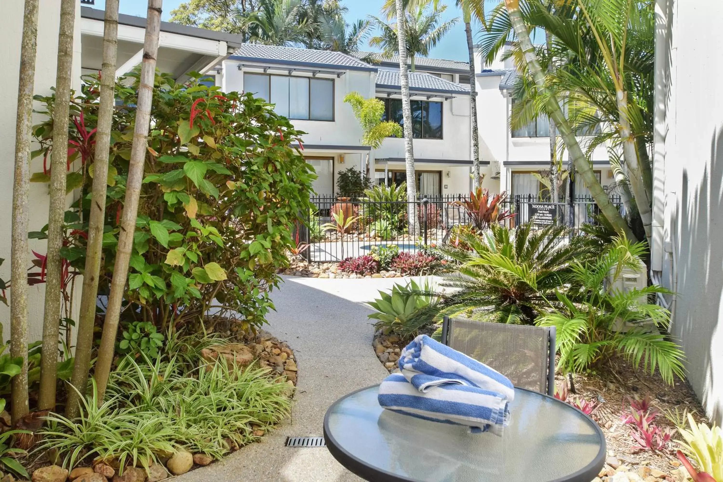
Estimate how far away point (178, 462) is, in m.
3.12
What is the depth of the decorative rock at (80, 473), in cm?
290.6
